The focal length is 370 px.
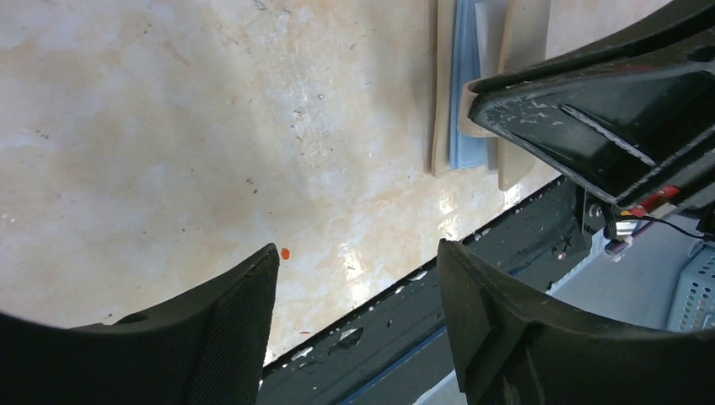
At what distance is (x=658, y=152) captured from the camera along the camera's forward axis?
0.15 meters

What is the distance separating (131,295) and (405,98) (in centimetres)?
16.5

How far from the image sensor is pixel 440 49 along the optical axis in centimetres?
20.4

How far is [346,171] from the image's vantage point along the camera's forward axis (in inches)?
7.79

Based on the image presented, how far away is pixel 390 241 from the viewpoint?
232 millimetres

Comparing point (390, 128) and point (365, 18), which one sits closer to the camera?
point (365, 18)

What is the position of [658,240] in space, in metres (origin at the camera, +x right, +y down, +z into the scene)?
(0.406, 0.051, 0.496)

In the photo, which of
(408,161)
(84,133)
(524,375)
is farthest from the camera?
(408,161)

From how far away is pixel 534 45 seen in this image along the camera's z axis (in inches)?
7.82

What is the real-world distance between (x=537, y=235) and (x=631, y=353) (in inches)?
11.95

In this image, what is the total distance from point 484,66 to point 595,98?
84 millimetres

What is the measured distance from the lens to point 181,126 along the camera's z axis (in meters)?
0.15

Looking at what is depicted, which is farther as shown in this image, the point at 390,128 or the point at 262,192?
the point at 390,128

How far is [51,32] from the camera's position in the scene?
11.9 cm

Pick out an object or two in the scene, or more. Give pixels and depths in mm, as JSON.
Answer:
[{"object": "blue card", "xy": [465, 51], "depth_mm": 207}]

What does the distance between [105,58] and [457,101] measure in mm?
173

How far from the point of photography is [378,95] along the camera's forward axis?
0.19m

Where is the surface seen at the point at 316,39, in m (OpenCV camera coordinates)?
(-0.021, -0.074, 0.166)
